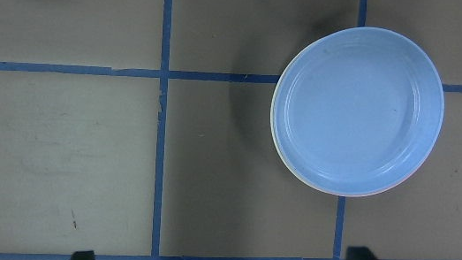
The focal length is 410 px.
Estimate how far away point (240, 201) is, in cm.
53.4
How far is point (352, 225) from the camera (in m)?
0.548
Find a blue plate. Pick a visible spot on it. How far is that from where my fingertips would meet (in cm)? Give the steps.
Where the fingertips would meet: at (217, 258), depth ≈ 16.0 cm
Blue plate: at (357, 110), depth ≈ 51.8 cm
Forward = object depth - fingertip depth = 51.8 - 16.0 = 35.8 cm
Right of the fingertips ≈ 20.4 cm
Down from the fingertips ≈ -5.9 cm
Straight-line distance = √(forward² + right² + down²) = √(35.8² + 20.4² + (-5.9)²) = 41.6 cm
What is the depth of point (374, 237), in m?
0.553
